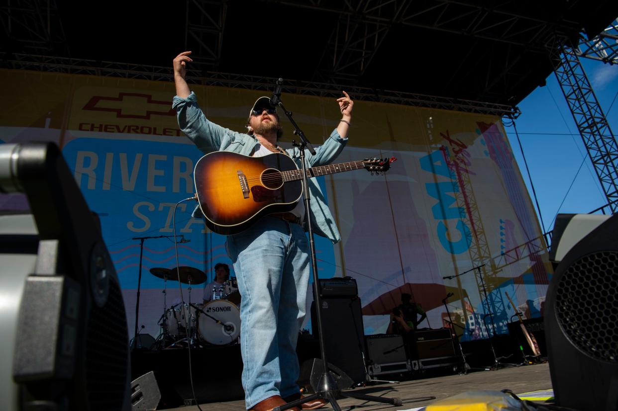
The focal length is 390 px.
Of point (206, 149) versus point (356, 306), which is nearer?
point (206, 149)

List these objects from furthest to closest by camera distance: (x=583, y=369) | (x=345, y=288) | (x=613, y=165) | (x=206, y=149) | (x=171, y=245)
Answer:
(x=613, y=165) > (x=171, y=245) > (x=345, y=288) > (x=206, y=149) > (x=583, y=369)

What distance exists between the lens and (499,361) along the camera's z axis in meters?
5.73

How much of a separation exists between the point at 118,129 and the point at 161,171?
96 cm

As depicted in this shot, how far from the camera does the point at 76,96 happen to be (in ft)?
20.3

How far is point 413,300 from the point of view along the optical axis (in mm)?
6273

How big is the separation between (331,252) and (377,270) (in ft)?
2.72

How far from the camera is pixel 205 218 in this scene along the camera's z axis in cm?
184

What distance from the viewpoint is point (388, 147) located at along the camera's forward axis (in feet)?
24.0

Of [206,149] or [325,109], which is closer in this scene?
[206,149]

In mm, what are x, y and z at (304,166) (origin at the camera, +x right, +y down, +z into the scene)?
(-21, -191, 1903)

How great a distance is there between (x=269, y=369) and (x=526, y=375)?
7.32 ft

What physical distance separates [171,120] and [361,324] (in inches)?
176

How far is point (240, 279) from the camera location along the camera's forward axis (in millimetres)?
1729

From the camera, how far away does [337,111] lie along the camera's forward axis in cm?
740

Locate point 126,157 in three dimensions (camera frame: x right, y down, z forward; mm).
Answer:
(-2758, -730, 5910)

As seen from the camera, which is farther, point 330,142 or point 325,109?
point 325,109

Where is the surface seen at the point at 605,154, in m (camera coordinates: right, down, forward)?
(5.26, -0.90, 6.93)

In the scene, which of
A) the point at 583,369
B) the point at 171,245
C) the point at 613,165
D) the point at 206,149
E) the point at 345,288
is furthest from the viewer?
the point at 613,165

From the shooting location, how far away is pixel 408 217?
269 inches

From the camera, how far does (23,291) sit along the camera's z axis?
1.18ft

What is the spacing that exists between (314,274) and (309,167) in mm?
624

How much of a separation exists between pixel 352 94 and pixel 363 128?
865 millimetres
